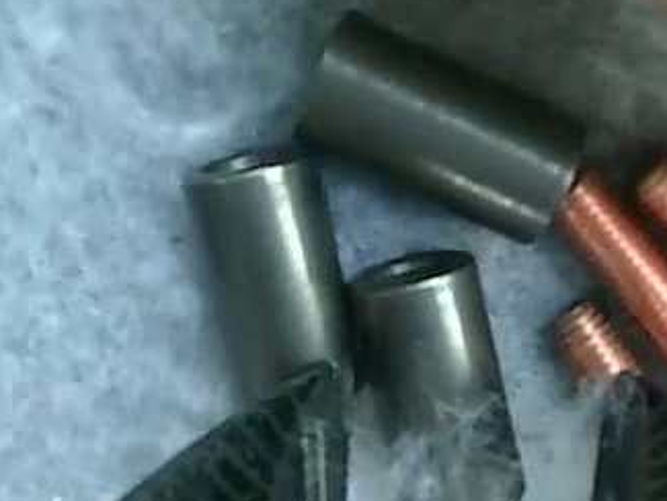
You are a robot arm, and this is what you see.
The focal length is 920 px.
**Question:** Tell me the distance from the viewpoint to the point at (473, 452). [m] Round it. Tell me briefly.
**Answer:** The distance between the lens and the point at (473, 452) is 0.12 m.

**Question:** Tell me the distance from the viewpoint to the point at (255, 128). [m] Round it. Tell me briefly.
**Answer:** The distance between the lens and the point at (255, 128) is 0.13 m.

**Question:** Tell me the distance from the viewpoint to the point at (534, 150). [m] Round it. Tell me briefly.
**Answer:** The distance between the lens and the point at (534, 150) is 0.11 m.

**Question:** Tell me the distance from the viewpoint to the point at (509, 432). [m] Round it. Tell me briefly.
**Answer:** The distance between the lens and the point at (509, 432) is 0.12 m.

